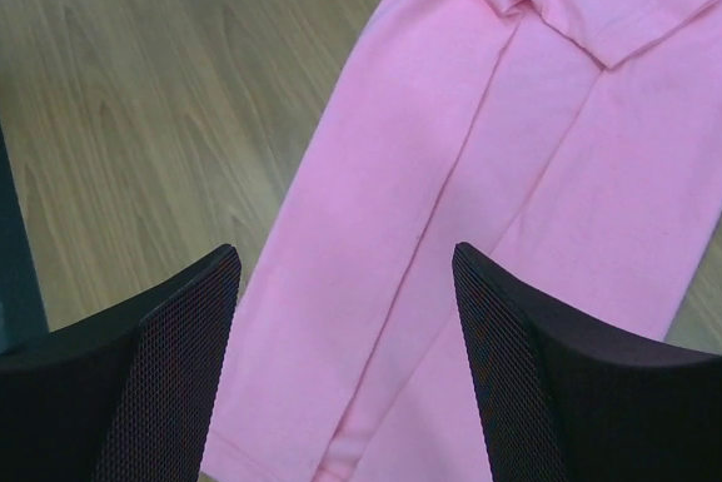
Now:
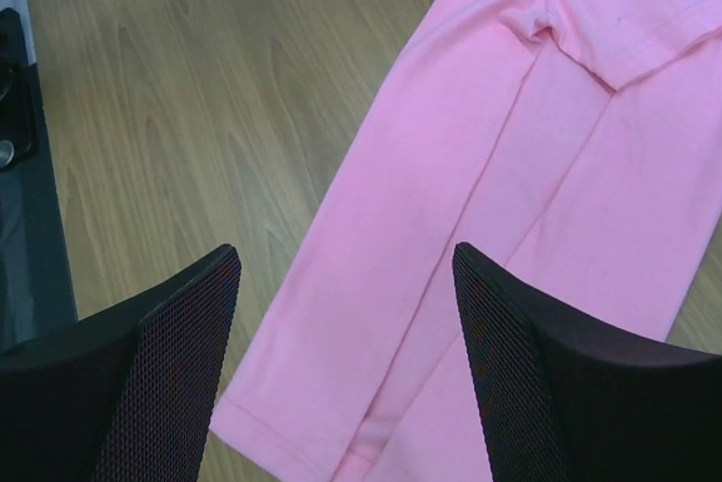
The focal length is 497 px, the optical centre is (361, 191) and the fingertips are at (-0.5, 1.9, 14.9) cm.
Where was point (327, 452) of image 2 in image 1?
[297, 472]
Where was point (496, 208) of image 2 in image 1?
[472, 200]
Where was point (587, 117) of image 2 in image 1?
[574, 95]
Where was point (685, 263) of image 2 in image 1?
[683, 258]
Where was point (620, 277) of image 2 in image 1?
[611, 273]
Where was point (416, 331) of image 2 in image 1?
[386, 340]
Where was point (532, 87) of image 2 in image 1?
[511, 62]
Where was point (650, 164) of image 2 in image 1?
[647, 147]
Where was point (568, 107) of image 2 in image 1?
[554, 85]
